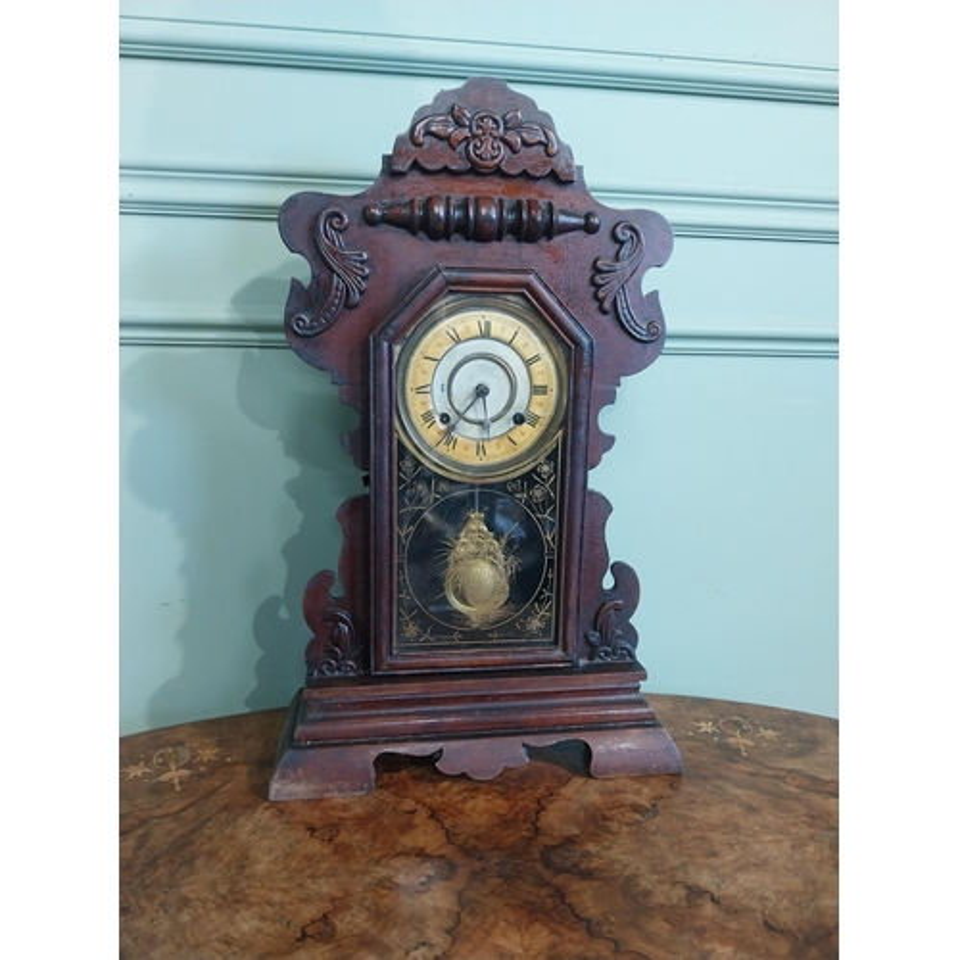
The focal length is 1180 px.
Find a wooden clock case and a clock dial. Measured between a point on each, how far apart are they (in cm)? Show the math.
Wooden clock case: pixel (350, 327), depth ≈ 91.6 cm
Clock dial: pixel (480, 388), depth ≈ 92.7 cm
Offset across the image ≈ 11.2 cm
Depth offset = 92.7 - 91.6 = 1.1 cm
Straight-line distance = sqrt(offset across the image^2 + depth offset^2) = sqrt(11.2^2 + 1.1^2) = 11.3 cm
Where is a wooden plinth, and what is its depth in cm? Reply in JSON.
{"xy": [465, 728], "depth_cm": 94.0}
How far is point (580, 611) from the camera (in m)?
0.972
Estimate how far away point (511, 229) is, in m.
0.919
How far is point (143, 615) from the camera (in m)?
1.114
